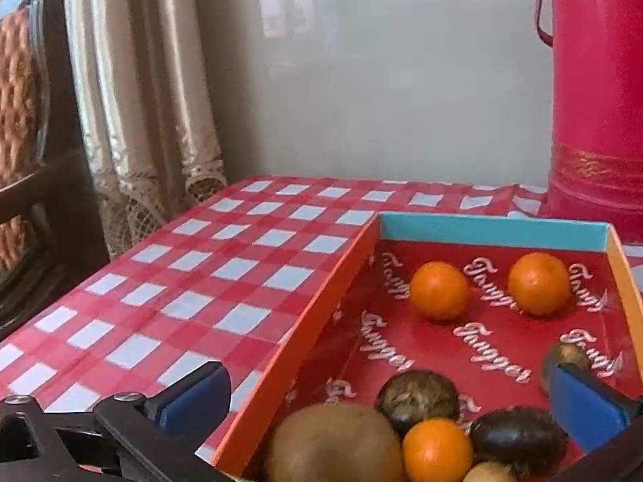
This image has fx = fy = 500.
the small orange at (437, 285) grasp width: 3.7 centimetres
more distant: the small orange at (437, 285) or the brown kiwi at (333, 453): the small orange
